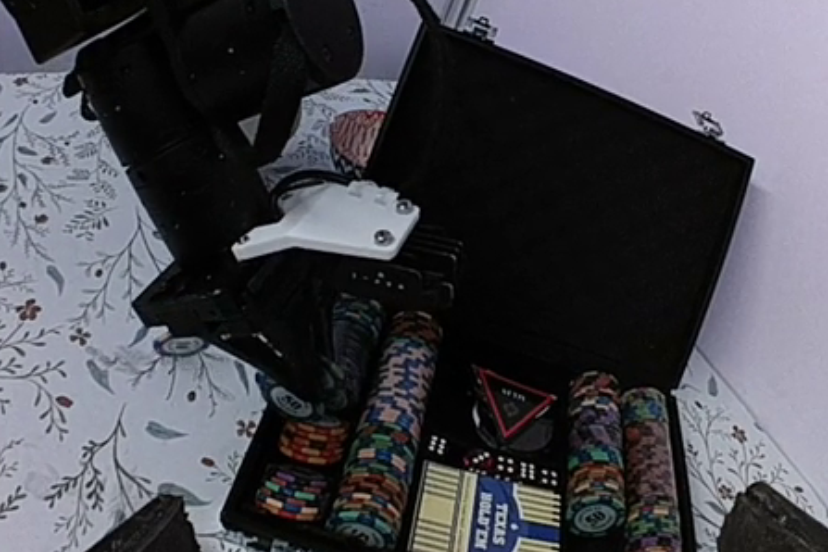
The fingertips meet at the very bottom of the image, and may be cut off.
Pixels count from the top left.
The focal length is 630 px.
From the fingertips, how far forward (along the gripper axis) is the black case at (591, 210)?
14.7 inches.
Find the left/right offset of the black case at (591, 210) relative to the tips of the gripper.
4.2 inches right.
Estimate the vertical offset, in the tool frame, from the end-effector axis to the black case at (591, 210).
4.6 inches down.
